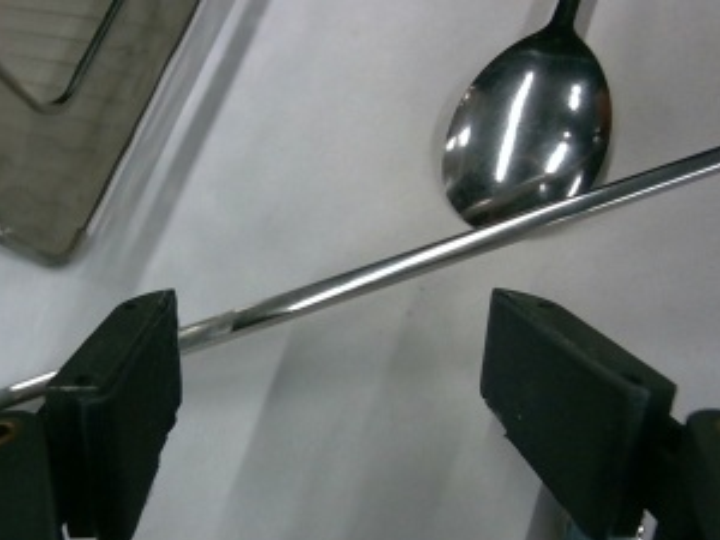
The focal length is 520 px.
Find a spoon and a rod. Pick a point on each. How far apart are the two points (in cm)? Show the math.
Spoon: pixel (526, 138), depth ≈ 12.7 cm
Rod: pixel (238, 322), depth ≈ 14.1 cm
Difference in the image plane ≈ 8.5 cm
Depth difference = 14.1 − 12.7 = 1.4 cm
Total distance = √(difference in the image plane² + depth difference²) = √(8.5² + 1.4²) = 8.6 cm
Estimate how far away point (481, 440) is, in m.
0.118
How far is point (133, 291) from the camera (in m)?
0.152
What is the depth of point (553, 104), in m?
0.125
